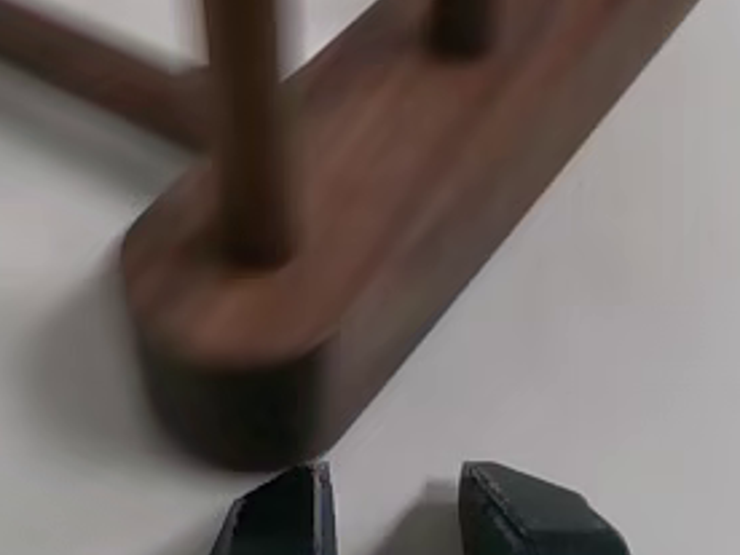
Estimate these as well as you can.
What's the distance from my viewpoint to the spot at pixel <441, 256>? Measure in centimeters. 10.9 cm
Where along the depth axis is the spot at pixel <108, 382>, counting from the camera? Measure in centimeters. 10.9 cm
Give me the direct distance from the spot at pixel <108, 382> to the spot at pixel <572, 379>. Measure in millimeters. 50 mm
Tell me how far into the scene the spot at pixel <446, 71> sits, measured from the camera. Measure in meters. 0.115 m
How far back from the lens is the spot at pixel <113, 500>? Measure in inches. 3.9 in
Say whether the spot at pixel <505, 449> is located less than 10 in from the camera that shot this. Yes
